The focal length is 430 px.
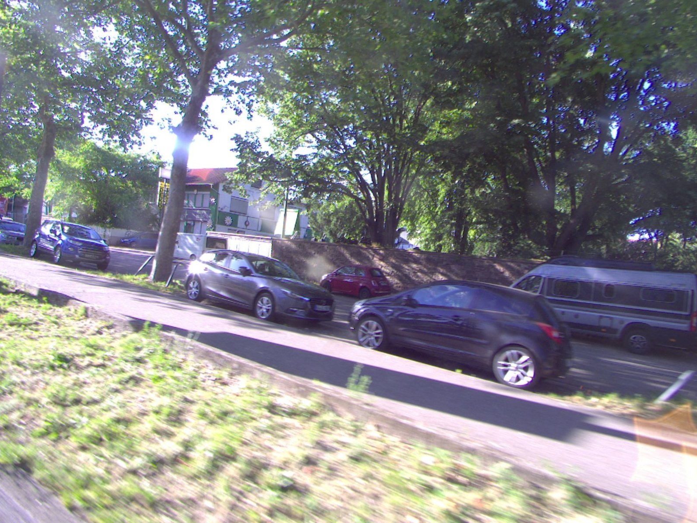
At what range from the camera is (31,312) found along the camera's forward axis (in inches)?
263

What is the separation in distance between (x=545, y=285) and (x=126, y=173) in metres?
41.0

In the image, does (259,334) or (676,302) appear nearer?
(259,334)

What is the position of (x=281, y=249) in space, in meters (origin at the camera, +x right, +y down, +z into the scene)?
(-4.00, -0.70, 26.07)

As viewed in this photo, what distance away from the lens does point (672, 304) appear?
12153 mm

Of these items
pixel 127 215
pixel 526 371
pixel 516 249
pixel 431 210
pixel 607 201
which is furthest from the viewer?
pixel 127 215

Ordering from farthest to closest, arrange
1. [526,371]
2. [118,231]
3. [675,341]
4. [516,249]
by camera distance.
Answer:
[118,231] → [516,249] → [675,341] → [526,371]

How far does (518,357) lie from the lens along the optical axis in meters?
6.19

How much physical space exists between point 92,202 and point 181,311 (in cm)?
4035

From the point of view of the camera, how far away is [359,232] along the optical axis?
28071 millimetres

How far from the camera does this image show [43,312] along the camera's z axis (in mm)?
6638

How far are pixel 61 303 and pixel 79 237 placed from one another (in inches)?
475

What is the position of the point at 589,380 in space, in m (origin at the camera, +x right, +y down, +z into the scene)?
(4.41, 2.09, 7.62)

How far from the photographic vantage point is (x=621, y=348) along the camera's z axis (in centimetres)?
1325

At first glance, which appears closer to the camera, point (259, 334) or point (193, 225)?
point (259, 334)

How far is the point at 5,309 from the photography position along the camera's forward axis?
6341 mm

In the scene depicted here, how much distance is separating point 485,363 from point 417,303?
1506 millimetres

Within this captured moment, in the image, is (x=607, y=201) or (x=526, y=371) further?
(x=607, y=201)

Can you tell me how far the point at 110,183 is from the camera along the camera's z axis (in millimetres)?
42100

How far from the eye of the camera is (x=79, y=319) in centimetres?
644

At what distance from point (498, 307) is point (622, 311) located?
8941 mm

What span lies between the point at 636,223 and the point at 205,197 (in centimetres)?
3681

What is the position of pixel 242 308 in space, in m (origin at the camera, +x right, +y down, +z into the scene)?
(-2.41, 1.04, 9.98)
